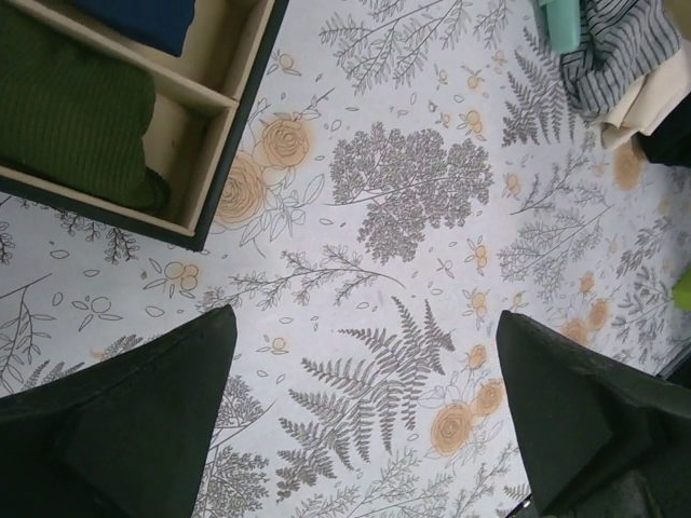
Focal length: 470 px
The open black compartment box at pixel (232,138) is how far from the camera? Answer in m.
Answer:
roughly 0.200 m
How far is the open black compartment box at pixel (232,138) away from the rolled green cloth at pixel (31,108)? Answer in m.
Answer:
roughly 0.070 m
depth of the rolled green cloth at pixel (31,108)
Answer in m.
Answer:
roughly 0.161 m
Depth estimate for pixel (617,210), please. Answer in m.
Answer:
roughly 0.416 m
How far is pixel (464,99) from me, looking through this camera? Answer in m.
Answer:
roughly 0.318 m
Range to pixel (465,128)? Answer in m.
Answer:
roughly 0.322 m
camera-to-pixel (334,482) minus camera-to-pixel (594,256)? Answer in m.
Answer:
roughly -0.106 m
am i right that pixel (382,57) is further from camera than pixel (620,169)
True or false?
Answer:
false
